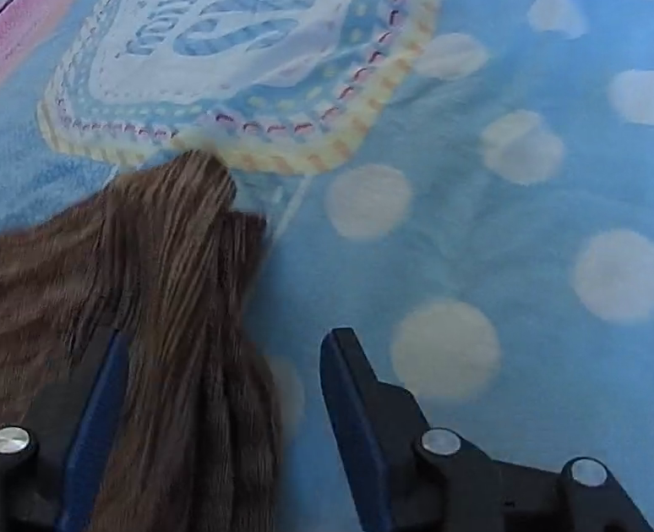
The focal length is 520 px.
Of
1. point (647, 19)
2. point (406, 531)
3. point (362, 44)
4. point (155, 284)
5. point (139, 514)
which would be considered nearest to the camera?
point (406, 531)

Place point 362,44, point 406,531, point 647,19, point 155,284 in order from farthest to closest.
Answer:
point 362,44, point 647,19, point 155,284, point 406,531

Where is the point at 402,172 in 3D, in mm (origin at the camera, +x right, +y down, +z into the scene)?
(26, -31, 174)

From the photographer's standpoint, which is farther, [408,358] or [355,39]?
[355,39]

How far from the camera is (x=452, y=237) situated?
0.158m

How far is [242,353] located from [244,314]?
0.031 meters

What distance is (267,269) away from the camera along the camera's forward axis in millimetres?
176

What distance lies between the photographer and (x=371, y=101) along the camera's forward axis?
196 millimetres

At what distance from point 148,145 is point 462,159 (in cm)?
15.3

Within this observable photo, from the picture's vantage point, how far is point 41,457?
2.74 inches

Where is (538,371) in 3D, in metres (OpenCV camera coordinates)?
(0.058, 0.029, 0.131)

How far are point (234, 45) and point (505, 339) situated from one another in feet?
0.663

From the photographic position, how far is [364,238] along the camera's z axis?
0.168 metres

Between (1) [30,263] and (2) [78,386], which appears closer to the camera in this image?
(2) [78,386]

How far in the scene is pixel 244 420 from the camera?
0.134 m

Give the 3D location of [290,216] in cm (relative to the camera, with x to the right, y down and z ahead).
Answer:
(-1.3, -1.8, 18.4)

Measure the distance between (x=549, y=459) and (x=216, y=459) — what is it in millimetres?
84

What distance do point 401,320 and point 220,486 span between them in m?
0.068

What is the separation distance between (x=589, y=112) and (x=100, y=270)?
0.172m

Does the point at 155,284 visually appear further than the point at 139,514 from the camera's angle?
Yes

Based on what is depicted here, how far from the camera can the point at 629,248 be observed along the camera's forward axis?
0.135 metres

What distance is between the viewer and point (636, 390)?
0.117 meters

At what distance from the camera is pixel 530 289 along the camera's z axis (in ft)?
0.466
